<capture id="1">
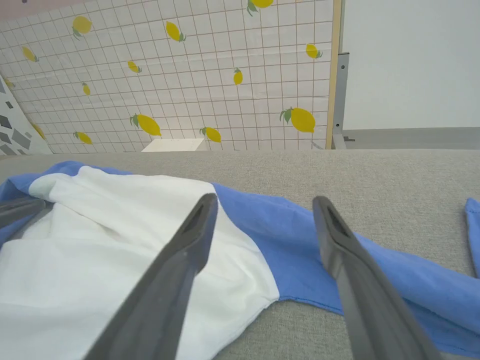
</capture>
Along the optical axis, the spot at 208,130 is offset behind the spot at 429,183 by 0.688 m.
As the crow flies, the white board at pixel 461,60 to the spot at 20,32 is 1.538 m.
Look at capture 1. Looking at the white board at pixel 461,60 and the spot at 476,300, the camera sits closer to the spot at 476,300.
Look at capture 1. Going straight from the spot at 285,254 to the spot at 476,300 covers 0.124 m.
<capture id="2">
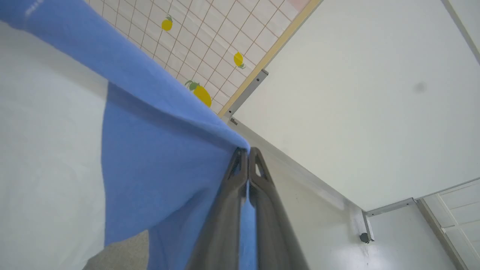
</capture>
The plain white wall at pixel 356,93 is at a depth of 0.696 m.
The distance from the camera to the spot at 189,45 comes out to 0.592 m.
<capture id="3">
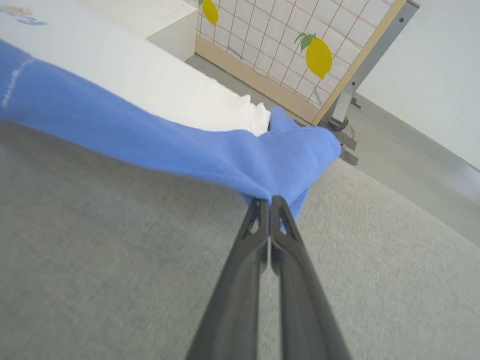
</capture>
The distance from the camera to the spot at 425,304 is 0.204 m.
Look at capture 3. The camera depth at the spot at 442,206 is 0.788 m.
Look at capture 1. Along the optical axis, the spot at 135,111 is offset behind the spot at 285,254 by 0.773 m.
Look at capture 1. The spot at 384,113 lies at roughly 0.927 m from the camera.
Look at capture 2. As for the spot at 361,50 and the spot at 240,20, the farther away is the spot at 361,50.
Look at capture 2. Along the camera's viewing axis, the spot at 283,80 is 0.761 m out.
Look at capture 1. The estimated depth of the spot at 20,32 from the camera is 0.886 m.
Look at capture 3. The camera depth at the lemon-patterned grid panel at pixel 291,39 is 0.650 m.
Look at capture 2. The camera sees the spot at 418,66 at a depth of 0.570 m.
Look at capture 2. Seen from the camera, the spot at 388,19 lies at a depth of 0.524 m.
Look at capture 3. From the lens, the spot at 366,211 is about 0.241 m away.
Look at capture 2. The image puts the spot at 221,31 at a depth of 0.544 m.
